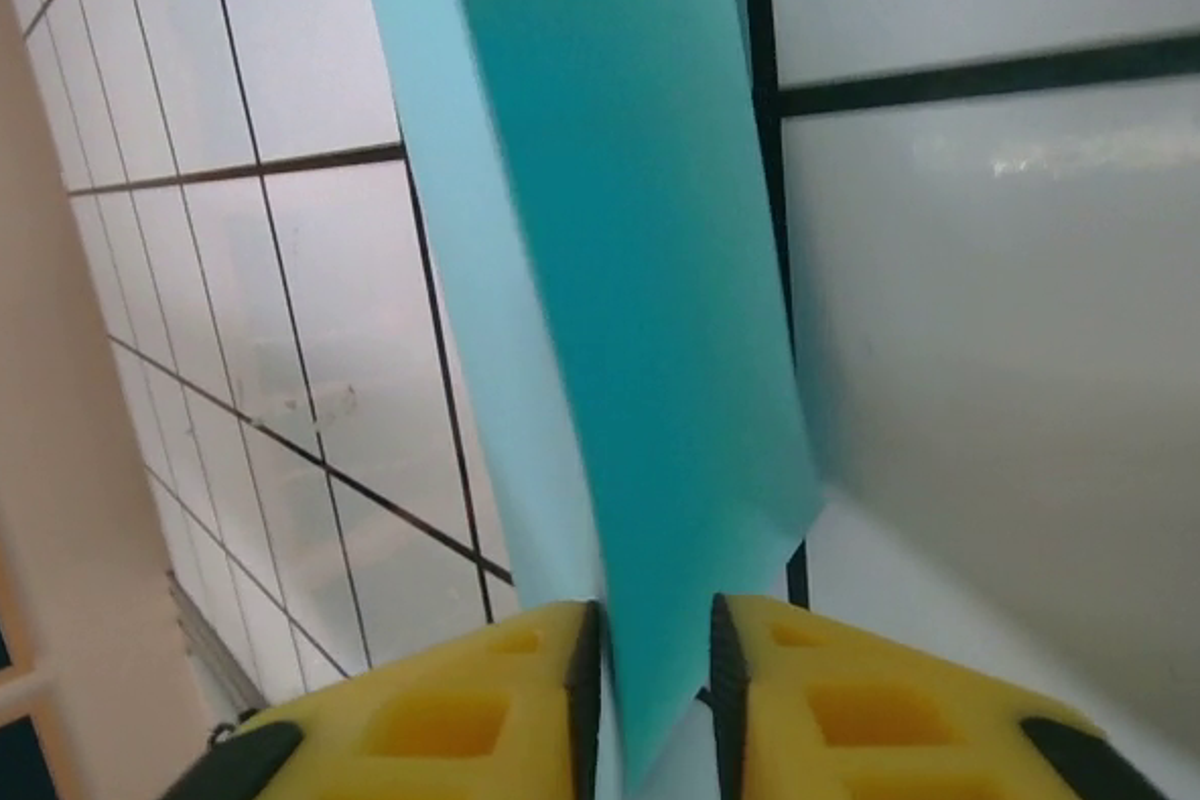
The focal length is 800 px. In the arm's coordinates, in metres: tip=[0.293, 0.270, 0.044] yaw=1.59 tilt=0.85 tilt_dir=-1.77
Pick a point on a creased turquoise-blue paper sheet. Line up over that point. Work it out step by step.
Creased turquoise-blue paper sheet: pixel (579, 106)
Spot straight below the gripper: (656, 639)
Offset right in the image ≈ -0.010 m
Offset up in the image ≈ 0.059 m
Image right, in the arm's axes = (cos(yaw), sin(yaw)) = (cos(1.59), sin(1.59)) = (-0.019, 1.000)
Image up, in the arm's axes = (-sin(yaw), cos(yaw)) = (-1.000, -0.019)
Move = offset right · image right + offset up · image up = -0.010 · (-0.019, 1.000) + 0.059 · (-1.000, -0.019) = (-0.059, -0.011) m
New position = tip + move = (0.293, 0.270) + (-0.059, -0.011) = (0.234, 0.259) m
Length of the move = √((-0.059)² + (-0.011)²) = 0.060 m
Lined up to begin with (within 0.02 m)? 0.060 ≥ 0.02, so no
